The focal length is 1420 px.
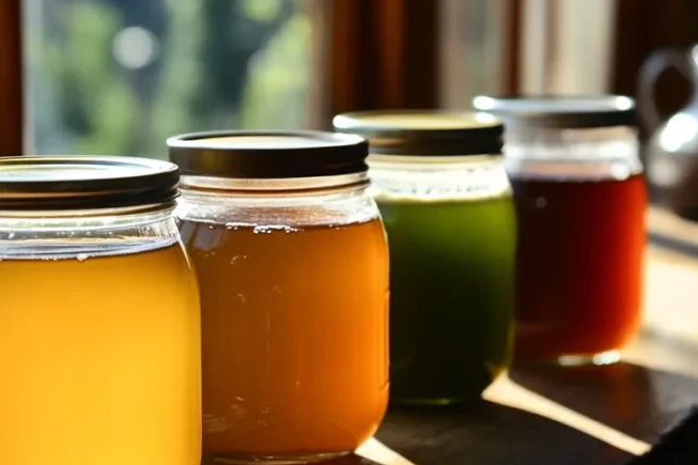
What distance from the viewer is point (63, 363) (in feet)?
2.02

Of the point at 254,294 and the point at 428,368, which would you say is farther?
the point at 428,368

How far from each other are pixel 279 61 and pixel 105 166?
990mm

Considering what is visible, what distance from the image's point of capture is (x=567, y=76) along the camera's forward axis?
1995 mm

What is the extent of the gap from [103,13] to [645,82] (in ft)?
4.05

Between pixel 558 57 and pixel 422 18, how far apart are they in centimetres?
50

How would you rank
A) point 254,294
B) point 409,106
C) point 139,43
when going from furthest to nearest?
point 139,43 > point 409,106 > point 254,294

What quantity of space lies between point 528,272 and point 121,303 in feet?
1.41

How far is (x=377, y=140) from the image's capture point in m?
0.85

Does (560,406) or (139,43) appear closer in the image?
(560,406)

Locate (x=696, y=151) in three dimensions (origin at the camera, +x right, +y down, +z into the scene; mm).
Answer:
(419, -98, 1713)

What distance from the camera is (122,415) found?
632 millimetres

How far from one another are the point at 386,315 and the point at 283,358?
0.08 meters

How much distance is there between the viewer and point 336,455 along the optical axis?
2.57 ft

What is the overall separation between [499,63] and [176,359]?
1210 mm

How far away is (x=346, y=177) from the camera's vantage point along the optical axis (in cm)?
75

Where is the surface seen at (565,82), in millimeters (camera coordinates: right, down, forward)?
(305, -210, 1997)

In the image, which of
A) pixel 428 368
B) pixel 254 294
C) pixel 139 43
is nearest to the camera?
pixel 254 294

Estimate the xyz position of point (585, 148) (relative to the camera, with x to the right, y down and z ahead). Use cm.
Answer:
(17, -6, 101)

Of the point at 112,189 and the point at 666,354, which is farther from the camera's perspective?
the point at 666,354

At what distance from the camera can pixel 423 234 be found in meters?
0.85

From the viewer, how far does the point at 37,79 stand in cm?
111

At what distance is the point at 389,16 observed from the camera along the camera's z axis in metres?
1.48
